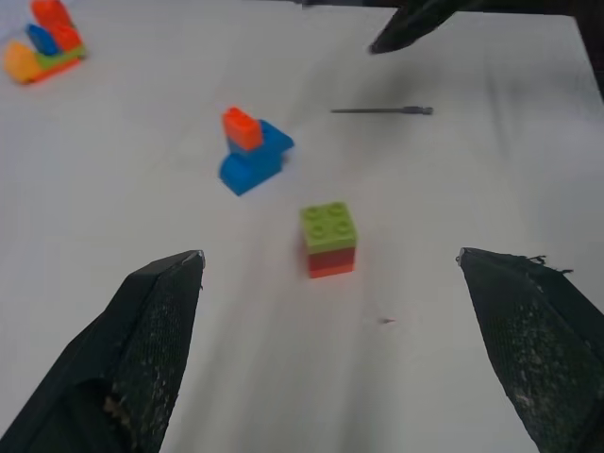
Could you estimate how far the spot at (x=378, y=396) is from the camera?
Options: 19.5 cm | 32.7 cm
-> 19.5 cm
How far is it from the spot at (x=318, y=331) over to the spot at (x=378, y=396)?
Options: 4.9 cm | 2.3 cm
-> 4.9 cm
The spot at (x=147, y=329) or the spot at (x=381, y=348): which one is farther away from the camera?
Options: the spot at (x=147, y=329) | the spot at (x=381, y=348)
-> the spot at (x=381, y=348)
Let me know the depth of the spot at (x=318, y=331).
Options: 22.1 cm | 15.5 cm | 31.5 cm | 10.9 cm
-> 22.1 cm
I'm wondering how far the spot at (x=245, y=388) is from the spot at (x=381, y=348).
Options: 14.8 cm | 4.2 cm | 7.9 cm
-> 7.9 cm
